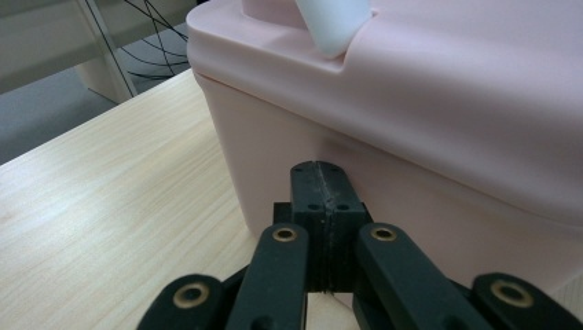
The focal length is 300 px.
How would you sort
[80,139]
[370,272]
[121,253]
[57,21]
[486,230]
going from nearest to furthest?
[370,272] < [486,230] < [121,253] < [80,139] < [57,21]

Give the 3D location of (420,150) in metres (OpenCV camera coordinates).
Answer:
(0.035, -0.004, 0.082)

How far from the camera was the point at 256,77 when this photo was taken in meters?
0.108

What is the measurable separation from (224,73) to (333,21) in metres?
0.052

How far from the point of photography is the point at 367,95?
85 millimetres

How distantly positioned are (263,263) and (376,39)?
64mm

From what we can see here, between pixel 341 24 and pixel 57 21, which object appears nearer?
pixel 341 24

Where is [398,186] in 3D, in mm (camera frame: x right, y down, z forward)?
(30, 6, 83)

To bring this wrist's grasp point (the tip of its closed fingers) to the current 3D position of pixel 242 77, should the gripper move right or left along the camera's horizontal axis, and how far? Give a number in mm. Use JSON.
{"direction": "left", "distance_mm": 28}

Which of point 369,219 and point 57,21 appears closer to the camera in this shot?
point 369,219

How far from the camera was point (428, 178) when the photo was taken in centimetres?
8.9

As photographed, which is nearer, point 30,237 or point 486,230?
point 486,230

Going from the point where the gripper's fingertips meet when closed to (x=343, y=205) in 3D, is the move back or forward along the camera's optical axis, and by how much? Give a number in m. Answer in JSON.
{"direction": "back", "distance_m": 0.032}

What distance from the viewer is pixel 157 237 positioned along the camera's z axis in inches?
8.60

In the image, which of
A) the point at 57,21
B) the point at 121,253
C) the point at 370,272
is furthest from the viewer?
the point at 57,21

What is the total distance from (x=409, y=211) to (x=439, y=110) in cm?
2.9

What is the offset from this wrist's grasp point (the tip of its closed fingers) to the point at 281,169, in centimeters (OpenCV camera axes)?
(-1.4, 0.0, 1.6)

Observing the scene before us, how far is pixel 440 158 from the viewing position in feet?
0.259

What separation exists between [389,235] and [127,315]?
179 mm

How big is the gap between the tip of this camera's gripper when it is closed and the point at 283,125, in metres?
0.023

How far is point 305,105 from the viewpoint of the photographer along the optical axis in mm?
100

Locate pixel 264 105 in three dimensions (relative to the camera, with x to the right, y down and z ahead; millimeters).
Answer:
(-10, -24, 118)

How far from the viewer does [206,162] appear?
27.5cm

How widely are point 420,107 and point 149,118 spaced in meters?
0.326

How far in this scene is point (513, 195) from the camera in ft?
0.234

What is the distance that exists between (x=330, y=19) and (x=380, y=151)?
1.67 inches

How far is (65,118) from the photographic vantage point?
1.504 metres
